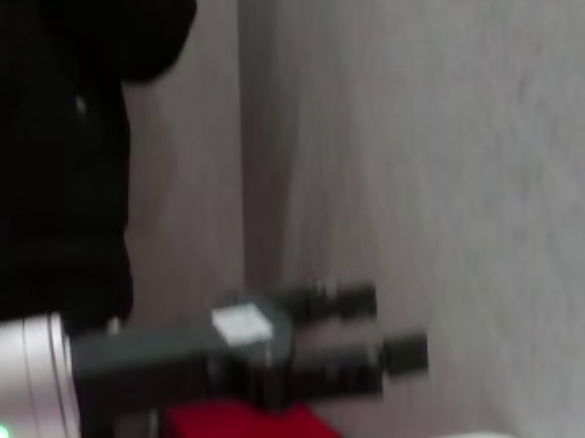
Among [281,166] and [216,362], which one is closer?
[216,362]

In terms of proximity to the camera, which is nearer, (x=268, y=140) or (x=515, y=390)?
(x=515, y=390)

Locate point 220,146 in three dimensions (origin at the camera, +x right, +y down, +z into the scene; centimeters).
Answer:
(-11.2, -11.2, 153.2)

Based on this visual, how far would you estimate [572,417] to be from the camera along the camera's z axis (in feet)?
2.821

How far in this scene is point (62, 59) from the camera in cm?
114.1

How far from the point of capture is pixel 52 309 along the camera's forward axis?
1.166 meters

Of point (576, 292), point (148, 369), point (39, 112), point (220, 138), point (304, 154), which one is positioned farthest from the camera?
point (220, 138)

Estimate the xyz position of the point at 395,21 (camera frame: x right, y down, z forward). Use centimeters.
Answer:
(11.2, -21.5, 109.0)

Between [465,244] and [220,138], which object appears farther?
[220,138]

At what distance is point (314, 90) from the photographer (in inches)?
50.82

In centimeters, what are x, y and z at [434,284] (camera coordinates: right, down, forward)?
(15.2, 7.1, 105.1)

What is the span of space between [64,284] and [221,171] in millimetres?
429

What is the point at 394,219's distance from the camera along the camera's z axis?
1.123 m

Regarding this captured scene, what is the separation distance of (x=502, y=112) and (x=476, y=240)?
0.428 feet

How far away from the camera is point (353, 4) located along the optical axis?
117.6 cm

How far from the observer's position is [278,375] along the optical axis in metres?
0.405

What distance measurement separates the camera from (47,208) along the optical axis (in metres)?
1.148

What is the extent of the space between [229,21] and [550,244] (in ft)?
2.609

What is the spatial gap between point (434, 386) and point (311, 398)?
2.234 ft

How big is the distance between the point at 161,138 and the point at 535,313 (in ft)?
2.503

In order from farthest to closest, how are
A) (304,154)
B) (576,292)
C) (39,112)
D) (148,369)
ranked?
(304,154) > (39,112) > (576,292) > (148,369)

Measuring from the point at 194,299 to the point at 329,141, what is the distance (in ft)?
1.349

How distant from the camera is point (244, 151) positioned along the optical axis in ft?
5.043
